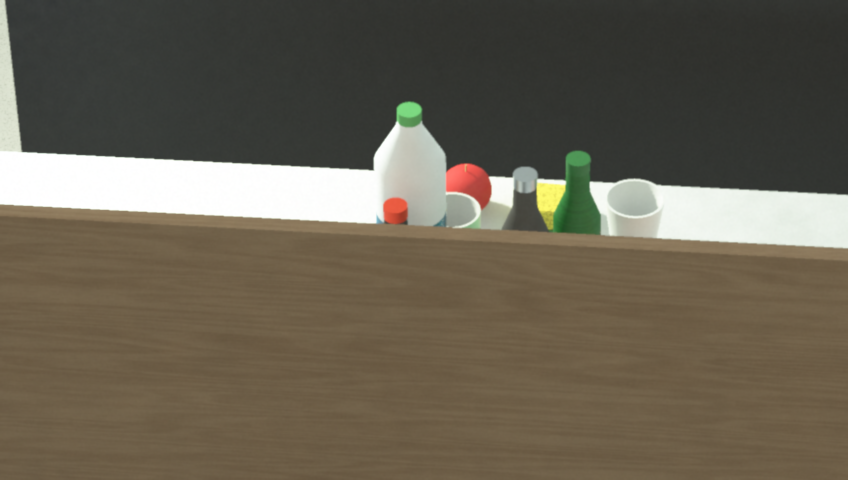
I'd like to know the distance between pixel <397, 216> and the cup at <634, 208>. A rough figure will do.
0.4 metres
Find the depth of the cup at <634, 208>. A rough figure will do.
4.6 metres
What distance separates pixel <397, 216> from the camera? A rough figure will do.
4.4 metres
